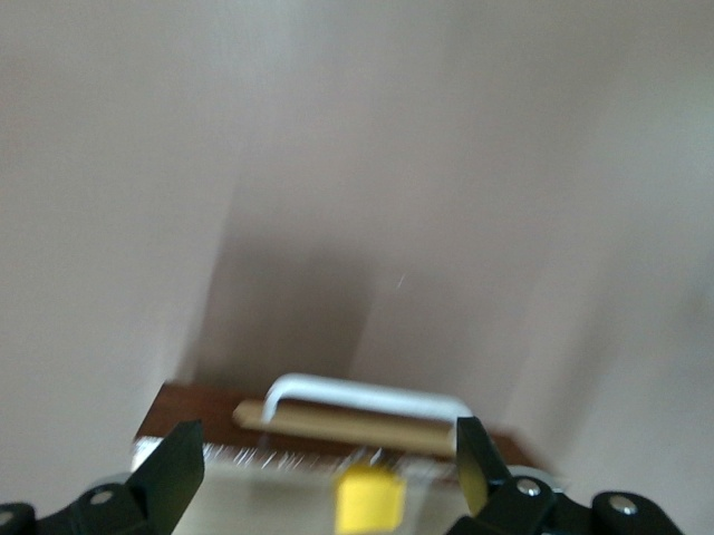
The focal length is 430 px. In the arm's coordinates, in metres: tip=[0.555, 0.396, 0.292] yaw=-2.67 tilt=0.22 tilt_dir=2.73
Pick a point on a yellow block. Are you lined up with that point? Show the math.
Yellow block: pixel (370, 493)
Going straight down, the gripper lands at: (305, 248)
Error right in the image ≈ 0.034 m
Error up in the image ≈ -0.141 m
Image right, in the arm's axes = (cos(yaw), sin(yaw)) = (cos(-2.67), sin(-2.67)) = (-0.891, -0.454)
Image up, in the arm's axes = (-sin(yaw), cos(yaw)) = (0.454, -0.891)
Move = error right * image right + error up * image up = 0.034 * (-0.891, -0.454) + (-0.141) * (0.454, -0.891) = (-0.094, 0.110) m
Target = tip + move = (0.555, 0.396) + (-0.094, 0.110) = (0.461, 0.506) m
Length of the move = sqrt((-0.094)^2 + 0.110^2) = 0.145 m
Lined up (within 0.02 m)? 0.145 >= 0.02, so no
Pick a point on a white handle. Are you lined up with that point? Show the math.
White handle: pixel (340, 392)
Going straight down, the gripper lands at: (305, 248)
Error right in the image ≈ 0.018 m
Error up in the image ≈ -0.080 m
Image right, in the arm's axes = (cos(yaw), sin(yaw)) = (cos(-2.67), sin(-2.67)) = (-0.891, -0.454)
Image up, in the arm's axes = (-sin(yaw), cos(yaw)) = (0.454, -0.891)
Move = error right * image right + error up * image up = 0.018 * (-0.891, -0.454) + (-0.080) * (0.454, -0.891) = (-0.052, 0.063) m
Target = tip + move = (0.555, 0.396) + (-0.052, 0.063) = (0.503, 0.459) m
Length of the move = sqrt((-0.052)^2 + 0.063^2) = 0.082 m
Lined up (within 0.02 m)? 0.082 >= 0.02, so no
